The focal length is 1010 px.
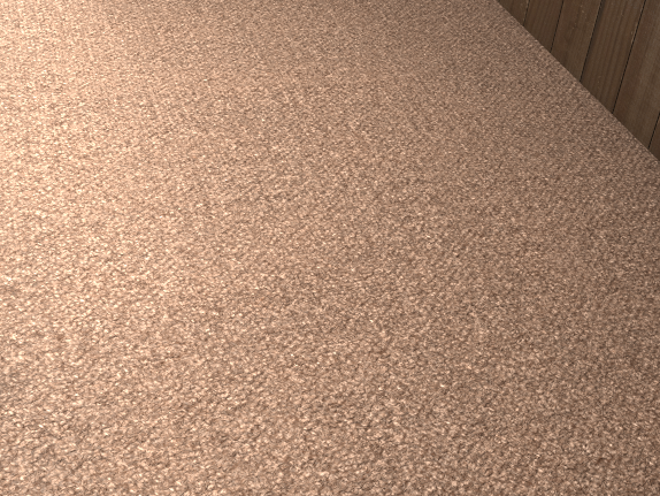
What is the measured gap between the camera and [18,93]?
3.05 m

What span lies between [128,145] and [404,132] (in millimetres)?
841

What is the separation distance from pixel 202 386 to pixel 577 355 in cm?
88

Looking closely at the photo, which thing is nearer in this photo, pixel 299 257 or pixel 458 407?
pixel 458 407

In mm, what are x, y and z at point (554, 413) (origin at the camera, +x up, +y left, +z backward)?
(-356, -493, -2290)

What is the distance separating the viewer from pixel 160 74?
10.6 ft

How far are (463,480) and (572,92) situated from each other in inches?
68.5

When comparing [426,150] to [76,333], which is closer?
[76,333]

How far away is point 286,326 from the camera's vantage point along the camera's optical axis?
241 cm

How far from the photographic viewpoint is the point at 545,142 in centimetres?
316

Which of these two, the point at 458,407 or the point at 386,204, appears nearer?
the point at 458,407

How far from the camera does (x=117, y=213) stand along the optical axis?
8.72 feet

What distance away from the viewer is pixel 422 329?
2.45m

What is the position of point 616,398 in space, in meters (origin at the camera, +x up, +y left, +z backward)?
(-0.33, -0.65, -2.35)

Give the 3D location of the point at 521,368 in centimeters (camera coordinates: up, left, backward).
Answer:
(-27, -44, -238)

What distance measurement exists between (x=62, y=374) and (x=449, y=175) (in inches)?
49.9

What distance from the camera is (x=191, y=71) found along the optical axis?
10.7 ft

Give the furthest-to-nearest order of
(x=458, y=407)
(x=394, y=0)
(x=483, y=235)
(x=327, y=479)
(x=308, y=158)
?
(x=394, y=0), (x=308, y=158), (x=483, y=235), (x=458, y=407), (x=327, y=479)

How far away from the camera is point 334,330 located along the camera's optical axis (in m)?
2.41

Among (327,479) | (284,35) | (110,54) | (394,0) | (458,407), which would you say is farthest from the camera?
(394,0)

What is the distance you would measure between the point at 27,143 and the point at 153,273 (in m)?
0.66

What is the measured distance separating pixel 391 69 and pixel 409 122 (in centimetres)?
34

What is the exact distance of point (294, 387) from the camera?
2267mm
